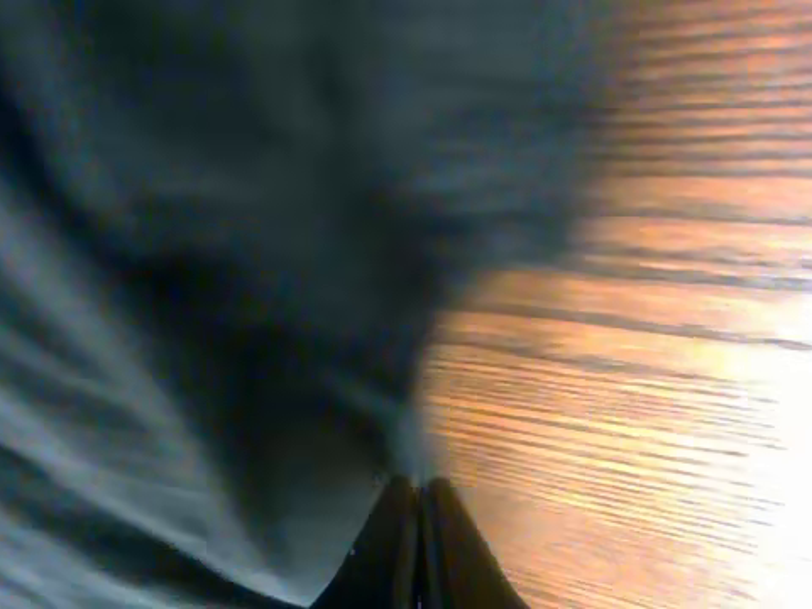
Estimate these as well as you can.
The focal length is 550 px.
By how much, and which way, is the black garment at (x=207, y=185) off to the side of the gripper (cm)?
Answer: 4.5 to the left
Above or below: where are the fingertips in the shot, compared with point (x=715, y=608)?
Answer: above
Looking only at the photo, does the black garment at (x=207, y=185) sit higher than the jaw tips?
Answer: yes
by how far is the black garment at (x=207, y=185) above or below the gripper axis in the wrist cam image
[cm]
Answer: 4.5 up
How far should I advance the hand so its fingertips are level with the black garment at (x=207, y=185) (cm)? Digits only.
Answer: 4.5
